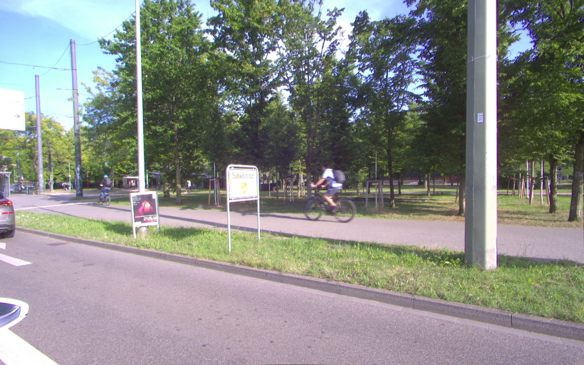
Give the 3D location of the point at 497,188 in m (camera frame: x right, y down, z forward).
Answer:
(3.14, 0.00, 4.57)

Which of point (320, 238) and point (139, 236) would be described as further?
point (139, 236)

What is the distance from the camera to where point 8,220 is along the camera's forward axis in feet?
28.9

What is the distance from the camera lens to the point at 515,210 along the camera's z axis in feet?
40.5

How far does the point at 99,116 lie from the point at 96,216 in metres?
11.3

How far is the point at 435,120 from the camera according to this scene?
972 centimetres

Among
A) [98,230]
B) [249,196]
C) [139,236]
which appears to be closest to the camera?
[249,196]

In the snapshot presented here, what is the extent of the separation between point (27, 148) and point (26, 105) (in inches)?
1308

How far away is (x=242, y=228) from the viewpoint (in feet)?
28.7

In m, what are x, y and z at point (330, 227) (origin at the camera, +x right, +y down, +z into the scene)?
(1.11, 1.09, 8.61)

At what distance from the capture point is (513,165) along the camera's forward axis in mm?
10501

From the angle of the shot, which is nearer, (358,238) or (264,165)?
(358,238)

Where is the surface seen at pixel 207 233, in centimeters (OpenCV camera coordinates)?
(-228, 116, 801)

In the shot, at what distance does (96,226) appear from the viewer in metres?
9.79

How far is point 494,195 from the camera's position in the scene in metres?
4.55

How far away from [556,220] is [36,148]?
5477cm

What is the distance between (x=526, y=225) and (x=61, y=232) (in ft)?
45.1

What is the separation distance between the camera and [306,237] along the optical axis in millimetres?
7165

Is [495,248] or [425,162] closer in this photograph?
[495,248]

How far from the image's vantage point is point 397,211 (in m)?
11.4

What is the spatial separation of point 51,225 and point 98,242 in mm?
4573

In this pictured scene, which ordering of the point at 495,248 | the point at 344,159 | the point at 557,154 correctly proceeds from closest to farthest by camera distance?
the point at 495,248, the point at 557,154, the point at 344,159

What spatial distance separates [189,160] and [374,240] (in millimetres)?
15080
